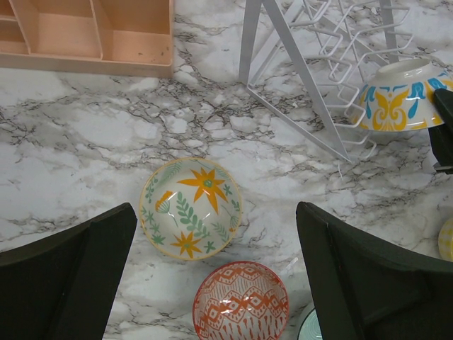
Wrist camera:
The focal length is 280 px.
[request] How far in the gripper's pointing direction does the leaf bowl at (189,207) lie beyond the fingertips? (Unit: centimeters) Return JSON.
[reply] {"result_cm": 12.4}
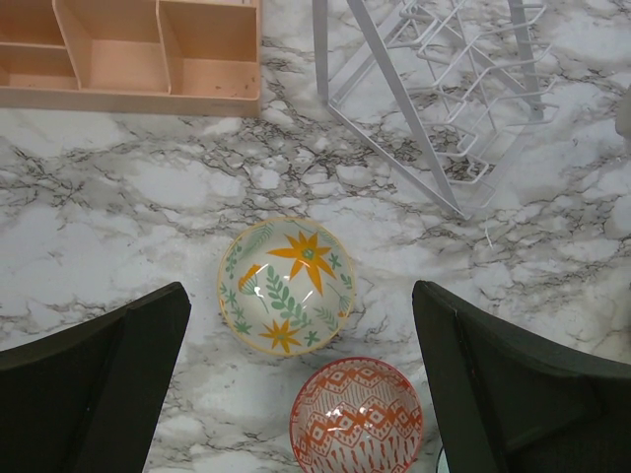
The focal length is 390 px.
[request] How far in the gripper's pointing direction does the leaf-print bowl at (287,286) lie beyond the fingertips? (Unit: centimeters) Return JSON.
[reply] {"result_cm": 13.2}
